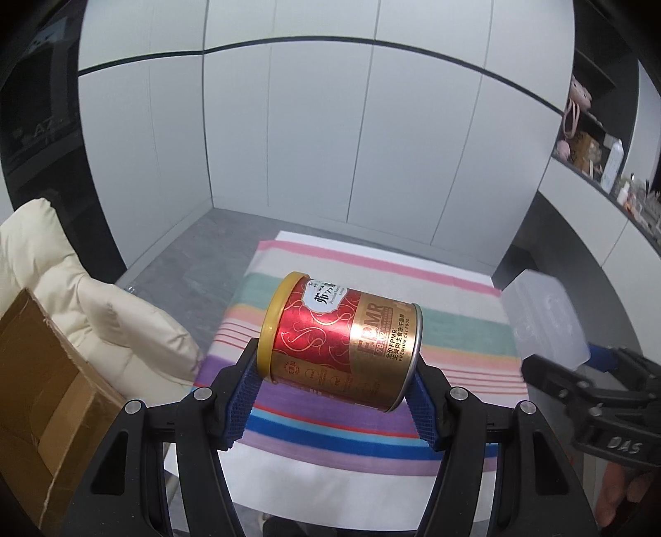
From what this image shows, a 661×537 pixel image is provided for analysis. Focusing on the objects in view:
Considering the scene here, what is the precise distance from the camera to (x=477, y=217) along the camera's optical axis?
1092 millimetres

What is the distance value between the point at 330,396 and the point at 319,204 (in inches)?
51.48

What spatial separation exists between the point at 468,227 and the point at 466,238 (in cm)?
6.4

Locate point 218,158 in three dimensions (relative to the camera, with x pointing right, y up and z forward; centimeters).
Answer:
(-64.8, 71.5, 127.3)

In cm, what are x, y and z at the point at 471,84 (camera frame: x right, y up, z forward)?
(59.5, 81.0, 69.0)

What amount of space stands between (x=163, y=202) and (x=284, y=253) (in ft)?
3.288

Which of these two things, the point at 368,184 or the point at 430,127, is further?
the point at 368,184

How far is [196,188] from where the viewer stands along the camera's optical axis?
4.293 feet

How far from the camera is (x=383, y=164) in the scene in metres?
1.080

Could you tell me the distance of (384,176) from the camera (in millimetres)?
1115

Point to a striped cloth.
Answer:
(454, 326)

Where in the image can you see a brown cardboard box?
(50, 392)

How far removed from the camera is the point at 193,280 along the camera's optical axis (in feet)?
3.483

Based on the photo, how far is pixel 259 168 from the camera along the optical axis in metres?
1.263

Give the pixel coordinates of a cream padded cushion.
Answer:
[103, 298]

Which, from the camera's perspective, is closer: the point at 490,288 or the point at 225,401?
the point at 225,401

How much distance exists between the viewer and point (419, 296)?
0.487 m

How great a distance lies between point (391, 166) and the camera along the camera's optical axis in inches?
42.35

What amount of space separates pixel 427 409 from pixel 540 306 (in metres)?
0.124

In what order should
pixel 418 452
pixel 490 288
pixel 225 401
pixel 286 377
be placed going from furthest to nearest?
1. pixel 490 288
2. pixel 418 452
3. pixel 286 377
4. pixel 225 401
